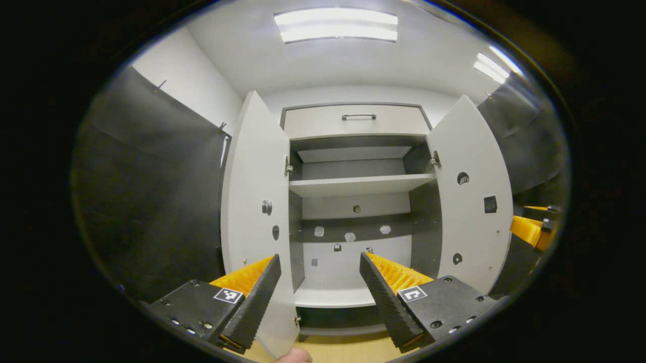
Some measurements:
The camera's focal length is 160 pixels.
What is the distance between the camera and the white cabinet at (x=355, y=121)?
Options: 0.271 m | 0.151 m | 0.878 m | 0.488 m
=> 0.488 m
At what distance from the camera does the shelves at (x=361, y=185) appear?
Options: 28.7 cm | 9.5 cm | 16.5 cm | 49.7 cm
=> 49.7 cm
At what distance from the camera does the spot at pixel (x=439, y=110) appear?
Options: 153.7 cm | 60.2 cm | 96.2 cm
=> 153.7 cm
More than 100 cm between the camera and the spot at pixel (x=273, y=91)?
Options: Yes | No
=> Yes
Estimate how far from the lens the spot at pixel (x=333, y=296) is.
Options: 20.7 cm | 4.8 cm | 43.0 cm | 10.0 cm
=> 43.0 cm
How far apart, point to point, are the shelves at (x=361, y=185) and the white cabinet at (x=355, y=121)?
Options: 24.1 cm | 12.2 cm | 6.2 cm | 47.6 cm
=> 24.1 cm
